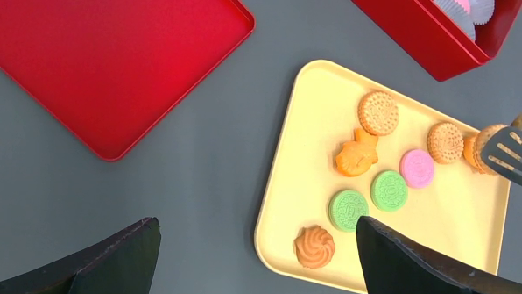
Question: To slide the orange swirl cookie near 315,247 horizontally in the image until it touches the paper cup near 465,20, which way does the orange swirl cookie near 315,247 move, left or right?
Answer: Right.

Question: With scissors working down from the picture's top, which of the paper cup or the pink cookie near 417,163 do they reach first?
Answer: The paper cup.

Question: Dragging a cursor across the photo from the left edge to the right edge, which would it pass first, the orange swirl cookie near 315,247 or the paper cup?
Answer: The orange swirl cookie.

